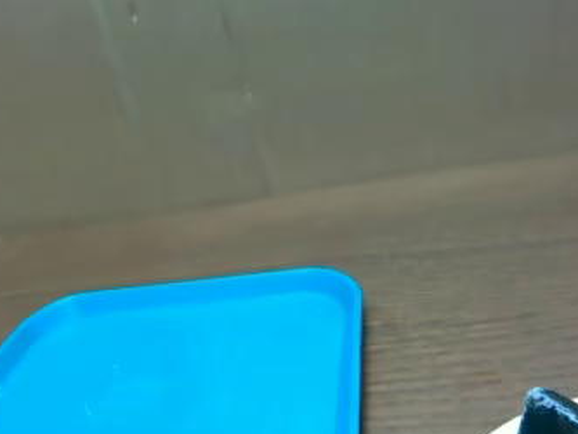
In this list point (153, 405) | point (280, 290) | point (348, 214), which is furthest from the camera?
point (348, 214)

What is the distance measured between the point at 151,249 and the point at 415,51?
33.4 centimetres

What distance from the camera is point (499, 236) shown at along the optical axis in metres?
0.463

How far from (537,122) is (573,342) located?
28.3cm

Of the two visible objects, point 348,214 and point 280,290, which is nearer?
point 280,290

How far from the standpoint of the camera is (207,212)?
0.645 meters

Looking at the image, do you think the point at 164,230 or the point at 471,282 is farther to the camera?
the point at 164,230

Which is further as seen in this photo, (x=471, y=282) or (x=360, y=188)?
(x=360, y=188)

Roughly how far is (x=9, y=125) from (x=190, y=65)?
25.5 cm

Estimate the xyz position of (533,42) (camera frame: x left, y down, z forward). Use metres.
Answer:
(-0.223, -0.160, 0.529)

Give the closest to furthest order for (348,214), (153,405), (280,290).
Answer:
(153,405), (280,290), (348,214)

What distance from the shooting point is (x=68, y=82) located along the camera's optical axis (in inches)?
24.75

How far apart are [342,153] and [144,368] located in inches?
12.48

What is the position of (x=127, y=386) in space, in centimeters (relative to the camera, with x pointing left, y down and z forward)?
(11.5, 12.0, 39.4)

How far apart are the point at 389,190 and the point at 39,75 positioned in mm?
419

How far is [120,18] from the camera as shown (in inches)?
23.02

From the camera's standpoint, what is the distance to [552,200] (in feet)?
1.620

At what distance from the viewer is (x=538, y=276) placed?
40.7 cm

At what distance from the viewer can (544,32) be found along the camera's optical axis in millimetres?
524

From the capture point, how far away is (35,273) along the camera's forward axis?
0.608m

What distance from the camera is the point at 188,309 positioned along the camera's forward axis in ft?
1.517

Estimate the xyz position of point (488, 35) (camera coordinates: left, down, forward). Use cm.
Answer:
(-18.4, -16.8, 53.3)

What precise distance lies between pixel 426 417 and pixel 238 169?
38.7 cm
